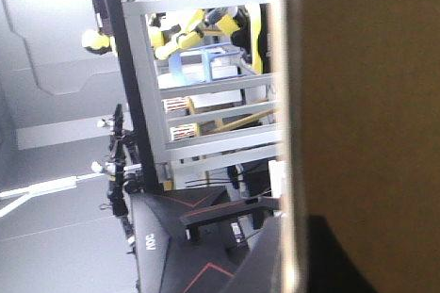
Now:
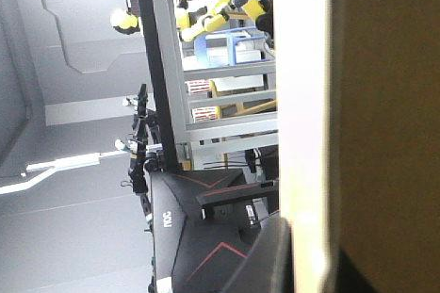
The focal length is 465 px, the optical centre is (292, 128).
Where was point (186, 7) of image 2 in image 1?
[158, 25]
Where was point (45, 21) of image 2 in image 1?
[13, 43]
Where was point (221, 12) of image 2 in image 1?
[196, 29]
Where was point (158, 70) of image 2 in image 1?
[134, 89]
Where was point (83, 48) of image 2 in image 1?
[54, 69]
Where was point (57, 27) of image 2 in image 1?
[26, 50]
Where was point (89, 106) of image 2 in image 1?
[63, 129]
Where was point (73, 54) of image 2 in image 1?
[44, 76]
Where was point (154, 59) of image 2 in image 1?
[129, 79]
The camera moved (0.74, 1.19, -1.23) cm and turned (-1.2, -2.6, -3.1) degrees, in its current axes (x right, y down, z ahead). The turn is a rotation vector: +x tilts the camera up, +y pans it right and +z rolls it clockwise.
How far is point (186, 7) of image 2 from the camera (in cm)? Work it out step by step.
In image 1: (158, 25)
Lens distortion: small
Corrected for the turn = (158, 25) rotated by (1.2, 2.6, 3.1) degrees = (186, 10)
Shift in y = 10 − 7 = 3 px, too small to triangulate
Estimated depth ≈ 306.6 cm
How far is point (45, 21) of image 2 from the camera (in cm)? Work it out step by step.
In image 1: (13, 43)
Lens distortion: small
Corrected for the turn = (13, 43) rotated by (1.2, 2.6, 3.1) degrees = (45, 21)
Shift in x = 45 − 45 = 0 px, too small to triangulate
Estimated depth ≈ 489.4 cm
